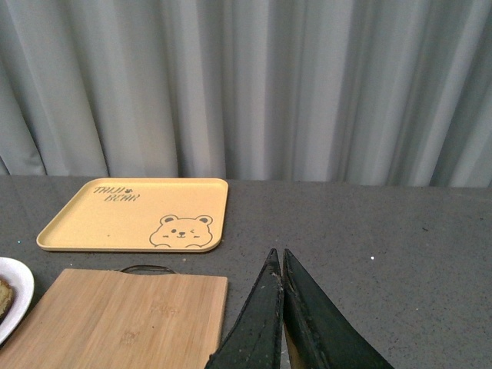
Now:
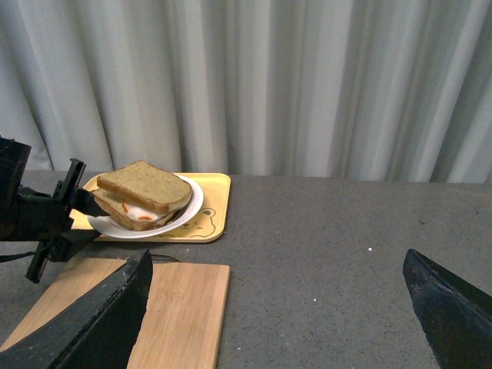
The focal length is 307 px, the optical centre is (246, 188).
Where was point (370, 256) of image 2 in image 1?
[372, 265]
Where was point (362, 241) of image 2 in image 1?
[364, 250]
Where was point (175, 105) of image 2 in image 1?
[171, 108]
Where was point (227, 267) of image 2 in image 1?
[225, 278]
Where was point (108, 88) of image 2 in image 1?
[102, 91]
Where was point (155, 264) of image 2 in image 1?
[150, 276]
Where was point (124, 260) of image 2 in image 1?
[118, 271]
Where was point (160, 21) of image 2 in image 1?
[155, 22]
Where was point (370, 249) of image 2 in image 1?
[372, 258]
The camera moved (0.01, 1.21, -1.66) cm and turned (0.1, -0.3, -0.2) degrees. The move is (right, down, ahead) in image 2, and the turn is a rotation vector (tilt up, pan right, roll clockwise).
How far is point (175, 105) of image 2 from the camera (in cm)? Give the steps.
In image 1: (171, 108)
Lens distortion: small
Corrected for the turn = (171, 108) rotated by (-0.1, 0.3, 0.2) degrees = (173, 108)
Parallax in y = 108 - 105 = 3 px, too small to triangulate
Estimated depth ≈ 67.8 cm
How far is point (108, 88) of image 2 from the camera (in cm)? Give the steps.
In image 1: (102, 91)
Lens distortion: small
Corrected for the turn = (102, 91) rotated by (-0.1, 0.3, 0.2) degrees = (104, 91)
Parallax in x = 104 - 108 = -4 px, too small to triangulate
Estimated depth ≈ 63.5 cm
